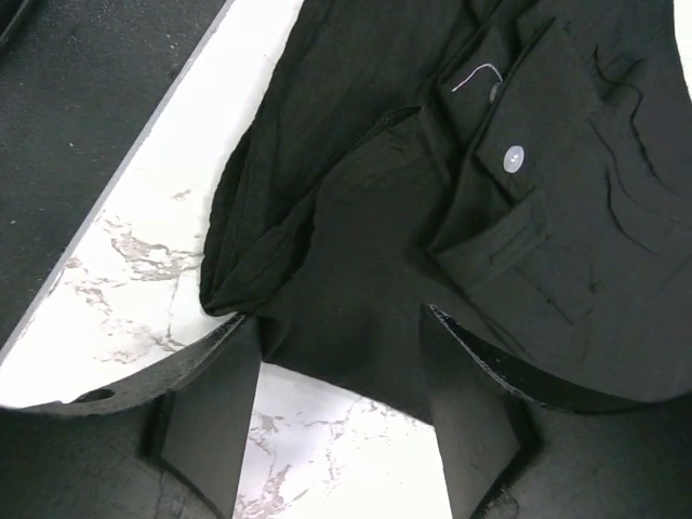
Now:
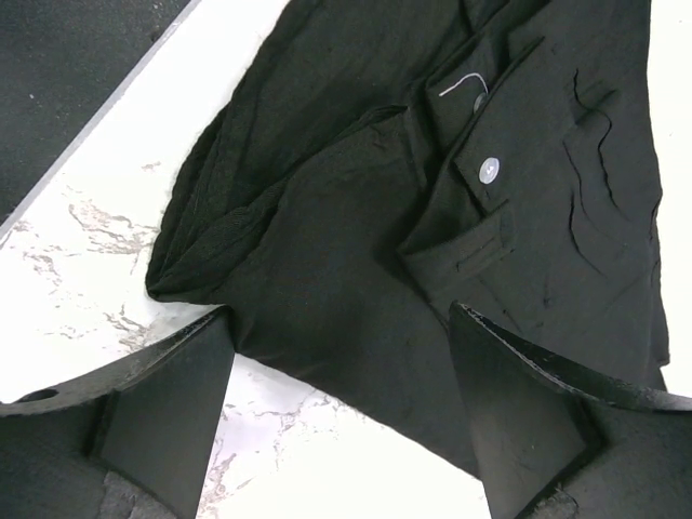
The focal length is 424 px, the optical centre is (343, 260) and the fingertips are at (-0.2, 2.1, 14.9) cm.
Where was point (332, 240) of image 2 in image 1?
[362, 246]
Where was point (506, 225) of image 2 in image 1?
[537, 212]
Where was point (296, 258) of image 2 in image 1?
[330, 269]
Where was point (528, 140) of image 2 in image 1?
[551, 123]
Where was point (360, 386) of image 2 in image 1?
[401, 389]
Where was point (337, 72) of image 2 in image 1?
[350, 84]
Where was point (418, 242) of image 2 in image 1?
[448, 239]
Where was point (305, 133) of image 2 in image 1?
[325, 146]
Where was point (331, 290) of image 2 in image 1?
[365, 295]
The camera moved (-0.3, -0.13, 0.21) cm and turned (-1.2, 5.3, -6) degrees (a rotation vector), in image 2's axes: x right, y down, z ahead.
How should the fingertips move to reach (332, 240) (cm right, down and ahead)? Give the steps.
In image 1: (362, 246)
Lens distortion: small
Without the rotation = (362, 246) rotated by (1.2, -5.3, 6) degrees = (325, 237)
Disparity in x = 325 − 332 = -7 px, too small to triangulate
Depth ≈ 16.3 cm
Right of the camera = (x − centre x) × depth ÷ focal length = (332 − 343) × 16.3 ÷ 424 = -0.4 cm
Down from the camera = (y − centre y) × depth ÷ focal length = (240 − 260) × 16.3 ÷ 424 = -0.8 cm
From the fingertips = (right, down, depth) − fingertips = (-0.4, -0.8, 16.3) − (-0.2, 2.1, 14.9) = (-0.2, -2.9, 1.4) cm
If I closed now, would that point be between the fingertips? no
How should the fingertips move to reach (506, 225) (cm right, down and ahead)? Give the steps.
In image 1: (537, 212)
Lens distortion: small, but the shift is too small to rely on once the turn is undone
Depth ≈ 17.8 cm
Right of the camera = (x − centre x) × depth ÷ focal length = (506 − 343) × 17.8 ÷ 424 = 6.8 cm
Down from the camera = (y − centre y) × depth ÷ focal length = (225 − 260) × 17.8 ÷ 424 = -1.5 cm
From the fingertips = (right, down, depth) − fingertips = (6.8, -1.5, 17.8) − (-0.2, 2.1, 14.9) = (7.0, -3.6, 2.9) cm
If I closed now, would that point be between the fingertips? no
